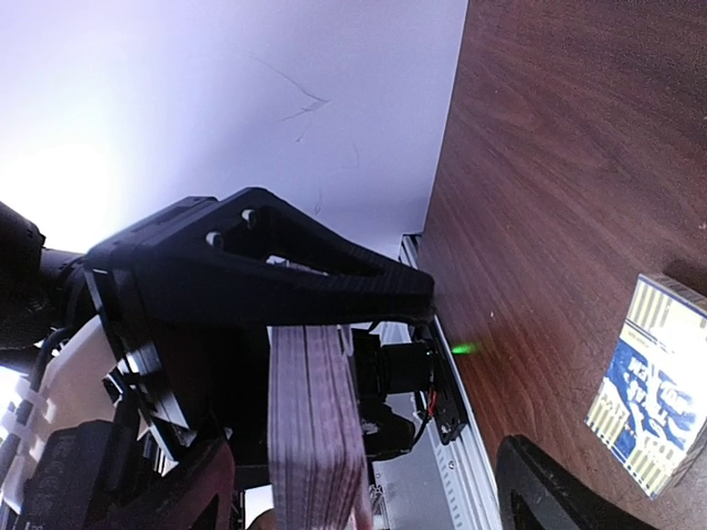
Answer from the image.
Which is the more distant of the spot at (592, 372) and the spot at (254, 433)? the spot at (592, 372)
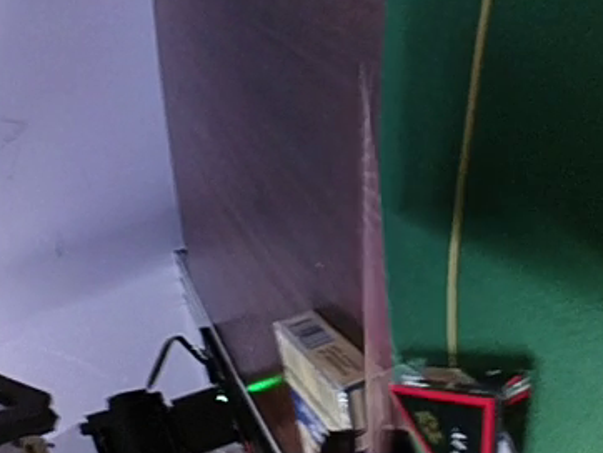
Which is the more distant of the spot at (45, 287) and the spot at (195, 207)? the spot at (45, 287)
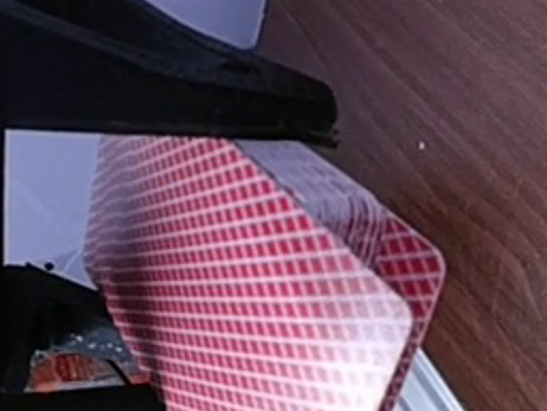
Which is the more distant of the spot at (473, 135) and the spot at (337, 399)? the spot at (473, 135)
